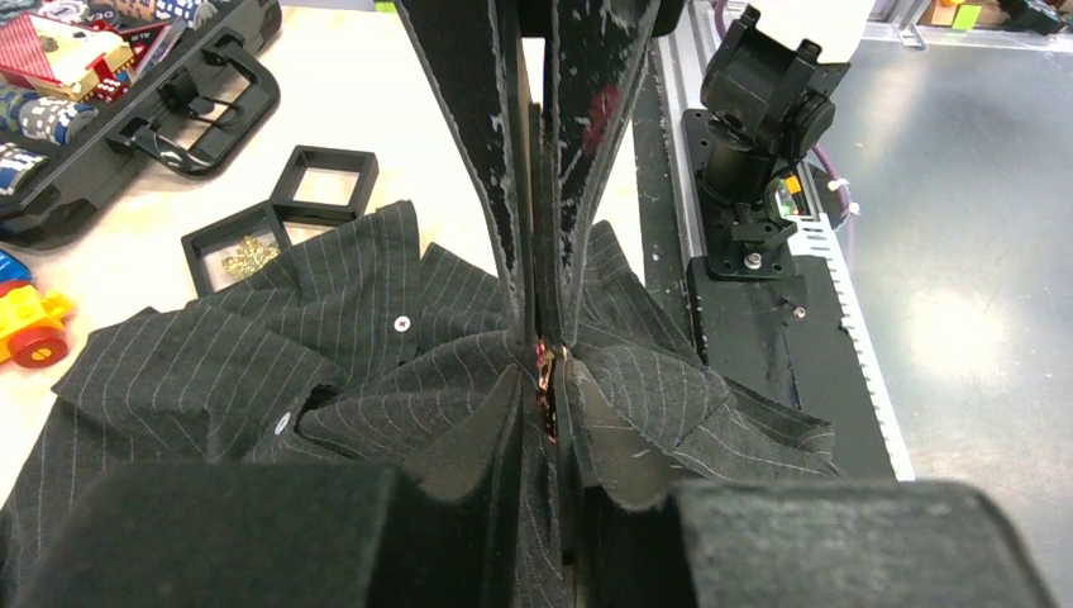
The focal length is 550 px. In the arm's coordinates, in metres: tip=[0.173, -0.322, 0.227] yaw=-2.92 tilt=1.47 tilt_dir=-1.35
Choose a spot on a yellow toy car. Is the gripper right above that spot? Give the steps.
Yellow toy car: at (32, 310)
Going straight down, the gripper lands at: (545, 375)
Offset right in the picture ≈ -0.330 m
Offset up in the picture ≈ 0.126 m
Picture right, in the arm's axes = (cos(yaw), sin(yaw)) = (cos(-2.92), sin(-2.92)) = (-0.976, -0.220)
Picture up, in the arm's axes = (-sin(yaw), cos(yaw)) = (0.220, -0.976)
Move = offset right × picture right + offset up × picture up = -0.330 × (-0.976, -0.220) + 0.126 × (0.220, -0.976) = (0.350, -0.050) m
Goal = tip + move = (0.173, -0.322) + (0.350, -0.050) = (0.523, -0.372) m
Length of the move = √(0.350² + (-0.050)²) = 0.354 m
Lined up (within 0.02 m)? 0.354 ≥ 0.02, so no
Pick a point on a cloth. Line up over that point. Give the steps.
Cloth: at (277, 374)
Going straight down, the gripper lands at: (545, 375)
Offset right in the picture ≈ -0.156 m
Offset up in the picture ≈ 0.078 m
Picture right, in the arm's axes = (cos(yaw), sin(yaw)) = (cos(-2.92), sin(-2.92)) = (-0.976, -0.220)
Picture up, in the arm's axes = (-sin(yaw), cos(yaw)) = (0.220, -0.976)
Move = offset right × picture right + offset up × picture up = -0.156 × (-0.976, -0.220) + 0.078 × (0.220, -0.976) = (0.169, -0.042) m
Goal = tip + move = (0.173, -0.322) + (0.169, -0.042) = (0.342, -0.364) m
Length of the move = √(0.169² + (-0.042)²) = 0.174 m
Already lined up (within 0.02 m)? 0.174 ≥ 0.02, so no
